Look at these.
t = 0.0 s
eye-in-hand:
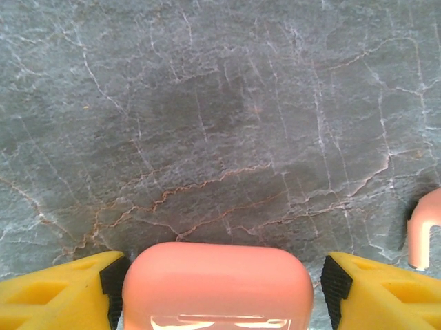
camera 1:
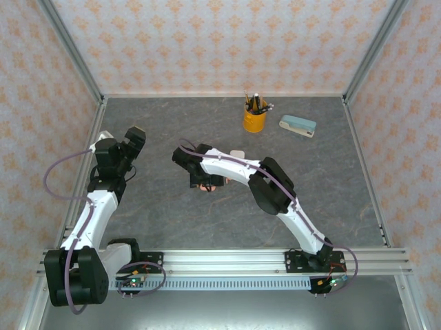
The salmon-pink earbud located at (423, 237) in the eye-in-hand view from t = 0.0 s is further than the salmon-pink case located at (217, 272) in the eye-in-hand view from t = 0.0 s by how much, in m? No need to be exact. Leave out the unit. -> 0.02
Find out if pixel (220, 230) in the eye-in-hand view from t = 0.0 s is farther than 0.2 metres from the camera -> Nope
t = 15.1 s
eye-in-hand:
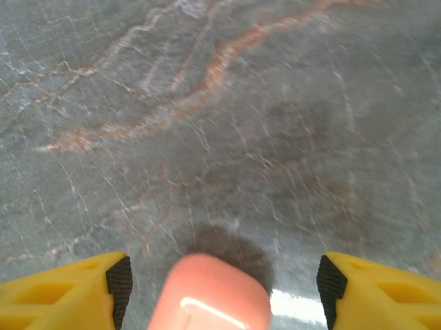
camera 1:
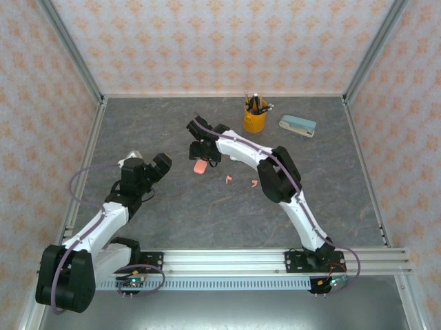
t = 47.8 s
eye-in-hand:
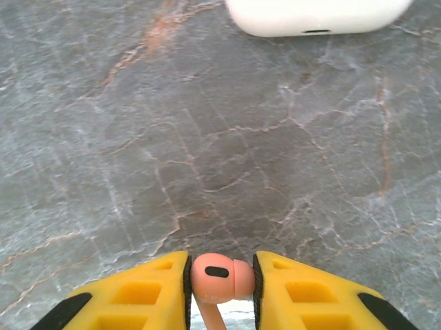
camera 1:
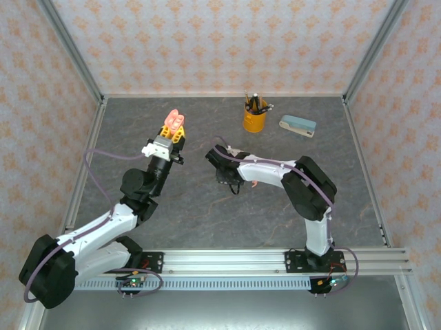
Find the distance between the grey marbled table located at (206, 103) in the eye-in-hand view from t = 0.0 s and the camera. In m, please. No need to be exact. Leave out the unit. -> 0.08
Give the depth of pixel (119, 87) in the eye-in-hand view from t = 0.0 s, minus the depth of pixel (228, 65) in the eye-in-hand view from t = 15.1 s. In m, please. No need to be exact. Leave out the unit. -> -0.03
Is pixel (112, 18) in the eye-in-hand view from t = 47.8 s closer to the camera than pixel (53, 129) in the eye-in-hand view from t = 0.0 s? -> Nope
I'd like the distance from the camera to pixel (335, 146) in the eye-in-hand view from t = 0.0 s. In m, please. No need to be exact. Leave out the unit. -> 0.09
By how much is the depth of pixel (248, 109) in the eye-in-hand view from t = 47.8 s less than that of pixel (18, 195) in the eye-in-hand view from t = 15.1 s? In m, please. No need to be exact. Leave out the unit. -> 0.04
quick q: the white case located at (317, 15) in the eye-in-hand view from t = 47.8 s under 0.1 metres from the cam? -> Yep
